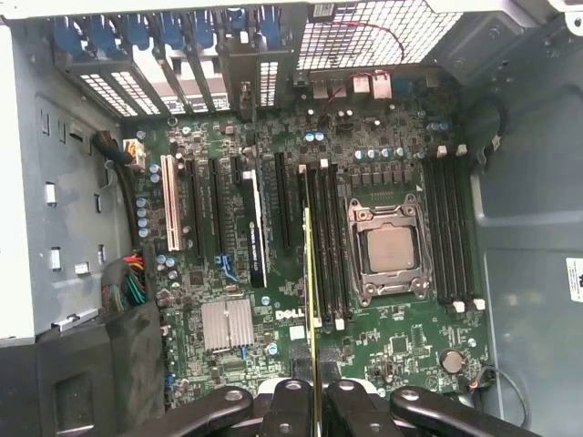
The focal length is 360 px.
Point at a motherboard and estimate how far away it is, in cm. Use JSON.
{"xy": [357, 184], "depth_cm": 34.3}
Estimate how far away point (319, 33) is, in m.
0.252
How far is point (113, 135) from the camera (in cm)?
31.2
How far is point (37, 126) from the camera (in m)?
0.204
